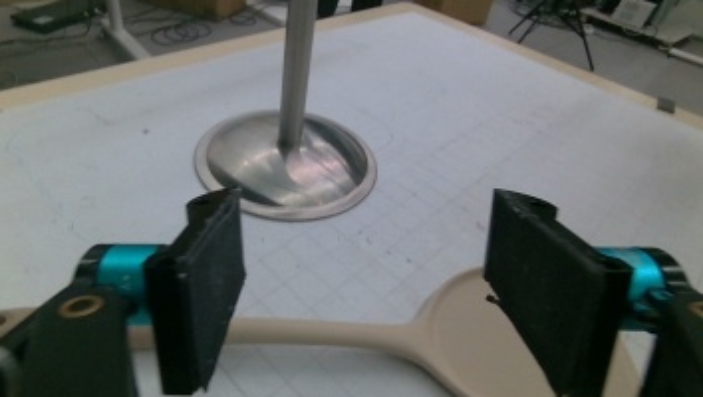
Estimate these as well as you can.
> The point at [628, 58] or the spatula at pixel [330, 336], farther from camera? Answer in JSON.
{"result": "point at [628, 58]"}
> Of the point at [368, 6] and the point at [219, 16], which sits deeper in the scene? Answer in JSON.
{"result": "point at [219, 16]"}
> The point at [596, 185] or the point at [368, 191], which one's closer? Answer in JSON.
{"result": "point at [368, 191]"}
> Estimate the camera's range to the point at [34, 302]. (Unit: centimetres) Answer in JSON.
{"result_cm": 22.1}
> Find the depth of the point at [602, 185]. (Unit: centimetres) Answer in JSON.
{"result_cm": 40.6}
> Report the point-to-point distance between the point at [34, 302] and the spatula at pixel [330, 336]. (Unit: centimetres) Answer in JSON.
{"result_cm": 16.1}
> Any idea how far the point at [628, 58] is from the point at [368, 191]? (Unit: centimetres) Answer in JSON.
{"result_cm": 312.3}
